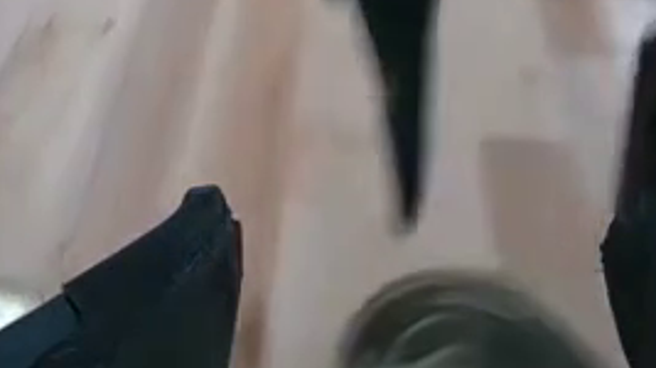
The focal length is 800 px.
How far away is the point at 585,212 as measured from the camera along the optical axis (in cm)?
35.0

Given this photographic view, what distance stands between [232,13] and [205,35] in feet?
0.081

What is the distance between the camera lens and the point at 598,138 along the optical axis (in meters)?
0.386

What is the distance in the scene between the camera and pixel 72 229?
30.4 centimetres

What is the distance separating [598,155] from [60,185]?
0.794 ft

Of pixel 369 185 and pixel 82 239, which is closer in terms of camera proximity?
pixel 82 239

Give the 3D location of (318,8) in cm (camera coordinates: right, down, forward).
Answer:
(-0.5, -9.5, 42.2)

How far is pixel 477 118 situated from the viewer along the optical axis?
382mm

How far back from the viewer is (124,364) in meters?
0.068

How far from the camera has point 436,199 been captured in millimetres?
342

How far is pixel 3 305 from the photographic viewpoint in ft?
0.762

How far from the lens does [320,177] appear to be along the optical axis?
34.1 cm

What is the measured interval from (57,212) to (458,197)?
0.535 ft

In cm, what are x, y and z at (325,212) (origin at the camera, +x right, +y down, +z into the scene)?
(-0.1, 1.1, 32.8)

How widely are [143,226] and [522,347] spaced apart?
14.7 cm

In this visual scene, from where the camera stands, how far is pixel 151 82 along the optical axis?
1.197 feet

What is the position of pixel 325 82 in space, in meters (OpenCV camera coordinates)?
(-0.001, -0.050, 0.383)

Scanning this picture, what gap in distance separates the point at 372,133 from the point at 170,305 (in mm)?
291

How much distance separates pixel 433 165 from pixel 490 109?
5.4 centimetres
